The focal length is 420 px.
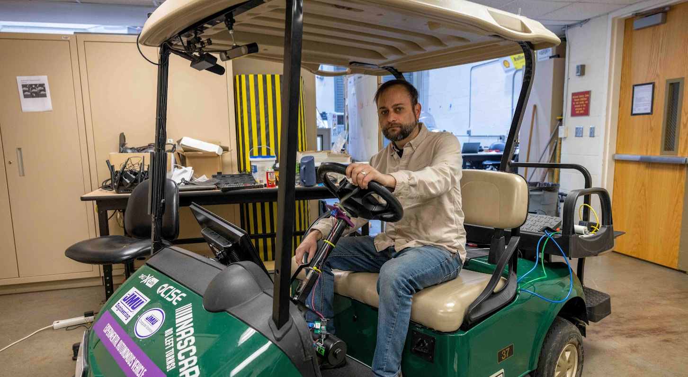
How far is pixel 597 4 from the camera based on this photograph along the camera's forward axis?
15.0 feet

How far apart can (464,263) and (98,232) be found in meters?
3.67

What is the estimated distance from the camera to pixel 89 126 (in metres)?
4.09

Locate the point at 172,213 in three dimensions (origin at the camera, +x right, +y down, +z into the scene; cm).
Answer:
(-111, 16, 274)

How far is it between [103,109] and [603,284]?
504 centimetres

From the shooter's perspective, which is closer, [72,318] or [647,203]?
[72,318]

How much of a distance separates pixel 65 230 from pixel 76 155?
0.74 m

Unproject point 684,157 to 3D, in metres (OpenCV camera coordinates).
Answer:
(3.35, -0.30, 4.17)

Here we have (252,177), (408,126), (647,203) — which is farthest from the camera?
(647,203)

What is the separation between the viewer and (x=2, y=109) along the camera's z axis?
12.8 ft

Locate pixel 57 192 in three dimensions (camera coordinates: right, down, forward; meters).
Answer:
(-2.75, 0.04, 4.07)

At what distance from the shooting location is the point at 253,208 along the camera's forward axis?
4.54 metres

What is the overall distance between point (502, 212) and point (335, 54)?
1.12 meters

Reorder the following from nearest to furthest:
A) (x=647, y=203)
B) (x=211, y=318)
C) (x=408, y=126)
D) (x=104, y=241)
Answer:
1. (x=211, y=318)
2. (x=408, y=126)
3. (x=104, y=241)
4. (x=647, y=203)

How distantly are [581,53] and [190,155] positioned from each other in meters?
4.83

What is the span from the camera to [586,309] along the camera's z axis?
2.34 meters

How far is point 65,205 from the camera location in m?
4.10

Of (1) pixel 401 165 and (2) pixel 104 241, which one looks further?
(2) pixel 104 241

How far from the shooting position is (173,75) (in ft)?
13.7

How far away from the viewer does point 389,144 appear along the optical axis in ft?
7.47

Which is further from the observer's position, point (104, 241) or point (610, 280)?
point (610, 280)

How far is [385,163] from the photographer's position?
2260mm

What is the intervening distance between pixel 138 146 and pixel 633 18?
18.0 ft
